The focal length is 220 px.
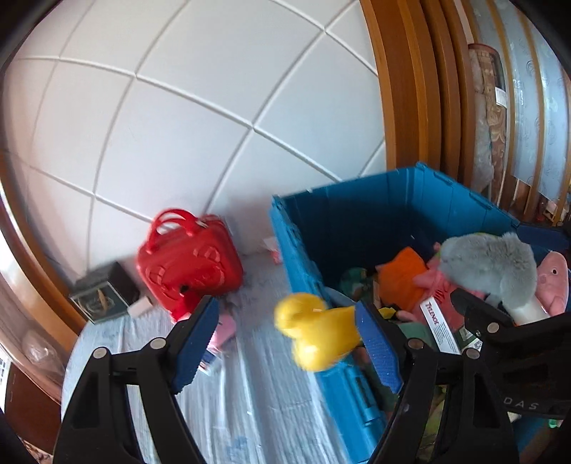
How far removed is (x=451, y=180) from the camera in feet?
1.185

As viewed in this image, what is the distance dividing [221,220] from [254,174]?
184mm

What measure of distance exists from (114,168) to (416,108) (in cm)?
99.4

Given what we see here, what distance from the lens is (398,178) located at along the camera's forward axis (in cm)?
47.8

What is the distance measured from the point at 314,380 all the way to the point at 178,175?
0.659 metres

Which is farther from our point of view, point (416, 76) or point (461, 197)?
point (416, 76)

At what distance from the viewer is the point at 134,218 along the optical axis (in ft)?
2.017

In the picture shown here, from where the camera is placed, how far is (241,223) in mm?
731

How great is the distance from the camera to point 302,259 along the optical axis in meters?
0.276

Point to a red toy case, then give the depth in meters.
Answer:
[189,260], 0.542 meters

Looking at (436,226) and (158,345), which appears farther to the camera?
(436,226)

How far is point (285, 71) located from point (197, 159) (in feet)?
1.218

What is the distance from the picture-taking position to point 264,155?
0.631 metres

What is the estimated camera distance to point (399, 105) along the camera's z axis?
1.681 feet

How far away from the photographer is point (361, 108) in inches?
23.81

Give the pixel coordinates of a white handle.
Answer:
[527, 312]

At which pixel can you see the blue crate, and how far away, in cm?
(303, 250), 29.3 cm

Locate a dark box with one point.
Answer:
[103,292]

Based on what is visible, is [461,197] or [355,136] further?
[355,136]

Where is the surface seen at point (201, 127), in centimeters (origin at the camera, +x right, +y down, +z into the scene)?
(-23.5, -32.4, 53.6)

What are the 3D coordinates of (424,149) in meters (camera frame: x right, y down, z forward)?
(0.481, -0.310, 0.588)

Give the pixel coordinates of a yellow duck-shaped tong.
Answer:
(317, 328)
